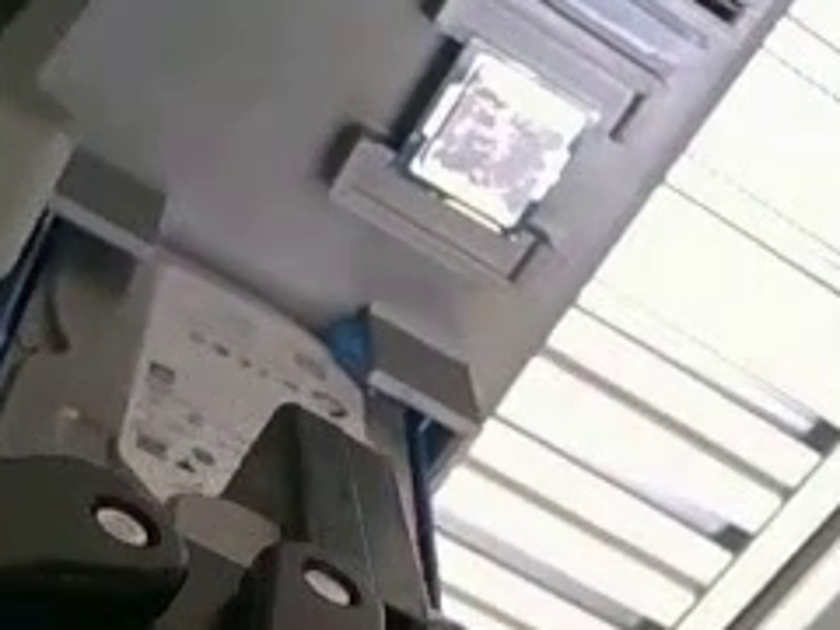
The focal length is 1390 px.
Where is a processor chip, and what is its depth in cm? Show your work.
Location: (495, 141)
Endpoints: (455, 204), (536, 78)
Apparent size = √((536 − 455)² + (204 − 78)²) = 150 px
Actual size ≈ 3.5 cm
Distance = focal length × actual size ÷ apparent size = 1390 × 3.5 ÷ 150 = 32.4 cm
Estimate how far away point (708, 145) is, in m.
0.35
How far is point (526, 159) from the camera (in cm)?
33.3
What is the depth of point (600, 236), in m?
0.35
